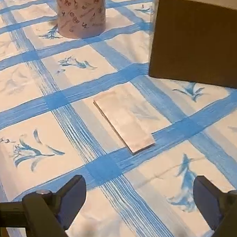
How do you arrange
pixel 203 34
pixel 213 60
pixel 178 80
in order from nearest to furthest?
pixel 203 34 → pixel 213 60 → pixel 178 80

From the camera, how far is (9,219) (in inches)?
3.37

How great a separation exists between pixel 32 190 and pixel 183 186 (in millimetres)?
142

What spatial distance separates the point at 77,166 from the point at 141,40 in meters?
0.263

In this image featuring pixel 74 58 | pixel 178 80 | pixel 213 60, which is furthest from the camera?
pixel 74 58

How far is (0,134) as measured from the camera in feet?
0.893

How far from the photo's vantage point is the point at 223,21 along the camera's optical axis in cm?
27.8

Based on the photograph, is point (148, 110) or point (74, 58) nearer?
point (148, 110)

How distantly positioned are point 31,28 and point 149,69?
25.0 cm

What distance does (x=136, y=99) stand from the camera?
12.63 inches

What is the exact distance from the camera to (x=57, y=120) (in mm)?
290

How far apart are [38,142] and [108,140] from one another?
75mm

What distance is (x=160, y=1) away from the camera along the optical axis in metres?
0.277

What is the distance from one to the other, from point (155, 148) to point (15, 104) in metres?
0.177

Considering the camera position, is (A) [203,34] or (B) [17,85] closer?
(A) [203,34]

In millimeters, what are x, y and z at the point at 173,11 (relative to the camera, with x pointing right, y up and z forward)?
(63, 126, 282)

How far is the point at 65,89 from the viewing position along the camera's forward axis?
32.7 centimetres

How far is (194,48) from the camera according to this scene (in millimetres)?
312

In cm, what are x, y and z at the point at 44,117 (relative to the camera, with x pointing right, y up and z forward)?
(-8.6, 0.1, 29.1)

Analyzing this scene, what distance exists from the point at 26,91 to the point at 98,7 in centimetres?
19.0

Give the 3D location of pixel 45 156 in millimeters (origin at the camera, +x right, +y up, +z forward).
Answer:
(-75, -38, 255)

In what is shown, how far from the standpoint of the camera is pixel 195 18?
0.926ft

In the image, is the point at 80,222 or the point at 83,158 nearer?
the point at 80,222
